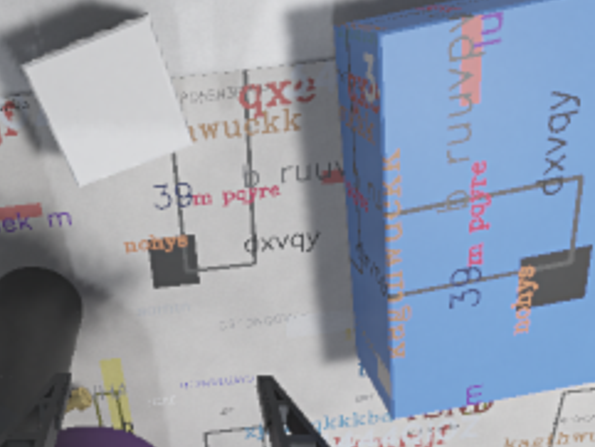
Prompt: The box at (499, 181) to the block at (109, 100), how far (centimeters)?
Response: 11.6 cm

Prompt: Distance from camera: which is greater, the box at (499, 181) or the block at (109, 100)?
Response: The box

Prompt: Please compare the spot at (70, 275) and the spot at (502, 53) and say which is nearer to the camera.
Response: The spot at (502, 53)

